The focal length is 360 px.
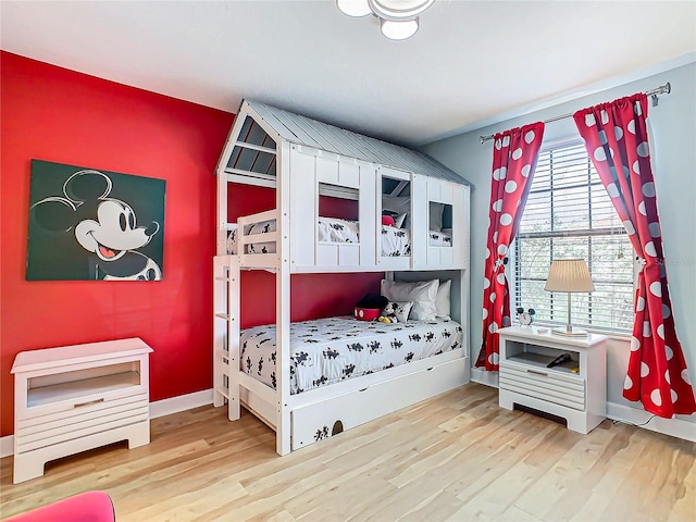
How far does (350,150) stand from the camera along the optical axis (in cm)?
274

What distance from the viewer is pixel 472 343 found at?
142 inches

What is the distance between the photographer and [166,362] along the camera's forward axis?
2.84 metres

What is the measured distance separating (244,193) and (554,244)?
2707mm

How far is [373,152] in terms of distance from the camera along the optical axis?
9.86ft

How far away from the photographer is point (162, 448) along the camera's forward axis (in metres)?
2.29

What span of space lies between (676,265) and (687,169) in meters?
0.64

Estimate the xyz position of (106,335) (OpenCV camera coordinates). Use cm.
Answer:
(-171, 53, 257)

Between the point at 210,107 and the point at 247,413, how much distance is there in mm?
2497

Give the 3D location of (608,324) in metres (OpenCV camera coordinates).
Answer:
(2.00, 0.49, 2.79)

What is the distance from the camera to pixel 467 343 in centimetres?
354

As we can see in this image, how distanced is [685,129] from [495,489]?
256 cm

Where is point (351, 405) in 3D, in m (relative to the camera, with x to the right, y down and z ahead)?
(0.03, 1.02, 2.56)

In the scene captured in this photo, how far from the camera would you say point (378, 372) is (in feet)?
9.02

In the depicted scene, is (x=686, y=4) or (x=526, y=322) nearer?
(x=686, y=4)

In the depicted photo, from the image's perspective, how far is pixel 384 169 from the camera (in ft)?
9.42

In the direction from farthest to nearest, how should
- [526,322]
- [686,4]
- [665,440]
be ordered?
[526,322], [665,440], [686,4]

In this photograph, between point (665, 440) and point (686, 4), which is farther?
point (665, 440)

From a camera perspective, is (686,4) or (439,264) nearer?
(686,4)

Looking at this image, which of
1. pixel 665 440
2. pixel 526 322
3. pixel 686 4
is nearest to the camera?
pixel 686 4

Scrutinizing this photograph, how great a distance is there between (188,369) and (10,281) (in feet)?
4.26

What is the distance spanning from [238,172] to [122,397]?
6.08 ft

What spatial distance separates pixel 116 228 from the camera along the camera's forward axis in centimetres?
260
